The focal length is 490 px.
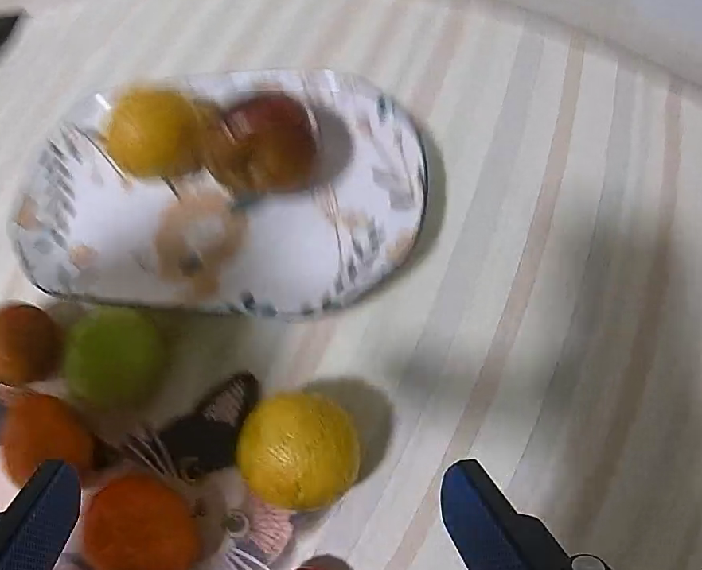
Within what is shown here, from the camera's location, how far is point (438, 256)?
28.2 centimetres

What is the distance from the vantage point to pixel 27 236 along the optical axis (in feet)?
0.94

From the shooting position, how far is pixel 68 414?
23.9 cm

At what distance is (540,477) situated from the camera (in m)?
0.24

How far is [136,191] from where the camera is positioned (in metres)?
0.31

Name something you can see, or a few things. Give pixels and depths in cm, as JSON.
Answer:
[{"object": "oval patterned plate", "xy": [374, 235], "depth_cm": 27.5}, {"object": "yellow lemon", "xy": [298, 450], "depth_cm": 20.7}]

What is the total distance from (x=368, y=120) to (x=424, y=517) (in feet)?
0.75

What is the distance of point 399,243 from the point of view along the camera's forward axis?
0.849ft

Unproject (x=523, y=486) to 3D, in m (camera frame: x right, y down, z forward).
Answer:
(0.097, 0.104, 0.238)

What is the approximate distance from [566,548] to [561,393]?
0.09 metres

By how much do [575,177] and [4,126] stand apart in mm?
475

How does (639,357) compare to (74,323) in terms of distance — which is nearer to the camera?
(639,357)

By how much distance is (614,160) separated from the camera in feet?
0.96

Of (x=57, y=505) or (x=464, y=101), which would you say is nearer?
(x=57, y=505)

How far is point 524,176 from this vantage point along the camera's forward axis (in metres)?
0.29

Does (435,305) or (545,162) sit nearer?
(435,305)

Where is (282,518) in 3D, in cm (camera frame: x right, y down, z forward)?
(-3.3, 12.6, 24.3)

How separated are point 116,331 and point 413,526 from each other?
0.19 metres
